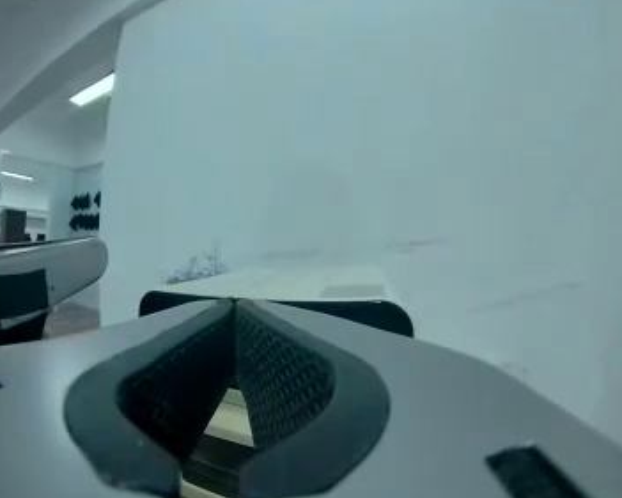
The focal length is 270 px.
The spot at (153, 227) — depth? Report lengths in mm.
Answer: Roughly 751 millimeters from the viewpoint.
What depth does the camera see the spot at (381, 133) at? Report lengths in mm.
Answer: The spot at (381, 133) sits about 594 millimeters away.
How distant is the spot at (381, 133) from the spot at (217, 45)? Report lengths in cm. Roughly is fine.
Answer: ~61 centimeters
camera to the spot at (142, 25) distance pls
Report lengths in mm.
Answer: Close to 724 millimeters.
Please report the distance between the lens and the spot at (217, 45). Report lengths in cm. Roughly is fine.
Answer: Maybe 66 centimeters.
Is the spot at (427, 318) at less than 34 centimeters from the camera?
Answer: no
